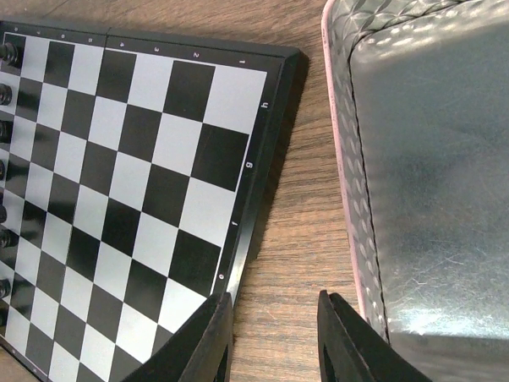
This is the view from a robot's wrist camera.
the board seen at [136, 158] approach depth from the gripper tips	5.0 in.
TCP correction for the board	Left: 3.4 in and up: 0.1 in.
